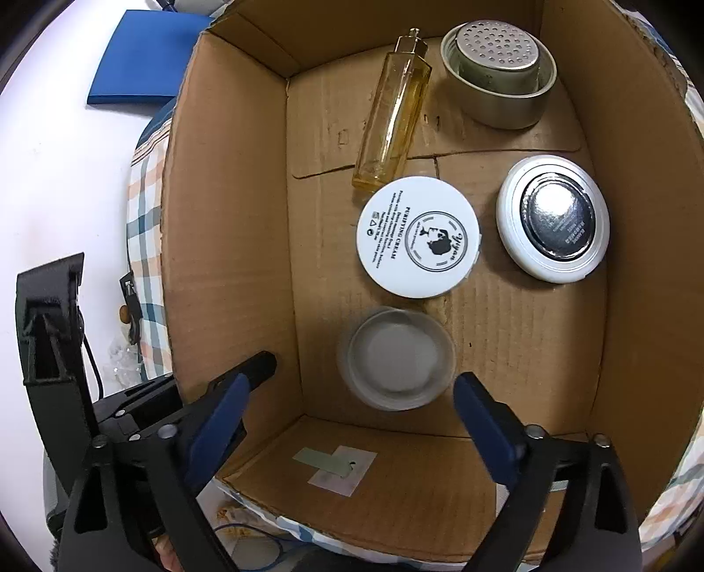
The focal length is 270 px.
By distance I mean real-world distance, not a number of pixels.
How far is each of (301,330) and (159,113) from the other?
521mm

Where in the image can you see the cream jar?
(418, 236)

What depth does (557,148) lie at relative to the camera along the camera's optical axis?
0.126 metres

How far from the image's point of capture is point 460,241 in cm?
13.5

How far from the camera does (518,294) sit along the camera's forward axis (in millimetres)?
156

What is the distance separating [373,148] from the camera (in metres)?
0.163

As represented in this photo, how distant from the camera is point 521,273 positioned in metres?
0.153

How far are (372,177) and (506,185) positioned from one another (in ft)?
0.285

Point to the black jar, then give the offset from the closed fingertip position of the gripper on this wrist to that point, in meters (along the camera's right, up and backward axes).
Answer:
(553,219), offset (0.116, 0.081, 0.012)

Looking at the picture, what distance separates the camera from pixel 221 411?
0.081m

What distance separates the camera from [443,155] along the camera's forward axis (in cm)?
16.6

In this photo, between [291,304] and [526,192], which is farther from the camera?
[291,304]

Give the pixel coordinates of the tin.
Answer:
(500, 71)

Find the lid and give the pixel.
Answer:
(396, 357)

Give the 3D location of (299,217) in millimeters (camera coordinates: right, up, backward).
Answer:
(-42, 68, -220)

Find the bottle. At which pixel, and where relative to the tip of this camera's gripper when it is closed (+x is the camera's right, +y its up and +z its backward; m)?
[394,110], offset (0.030, 0.165, -0.023)

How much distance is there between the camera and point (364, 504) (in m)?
0.128

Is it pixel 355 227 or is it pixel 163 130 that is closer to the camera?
pixel 355 227

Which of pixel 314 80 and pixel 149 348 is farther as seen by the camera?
pixel 149 348

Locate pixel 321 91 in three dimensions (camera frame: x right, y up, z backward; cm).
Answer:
(-2.5, 19.0, -19.5)

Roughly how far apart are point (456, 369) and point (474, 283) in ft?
0.208

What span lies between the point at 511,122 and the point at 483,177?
46 mm
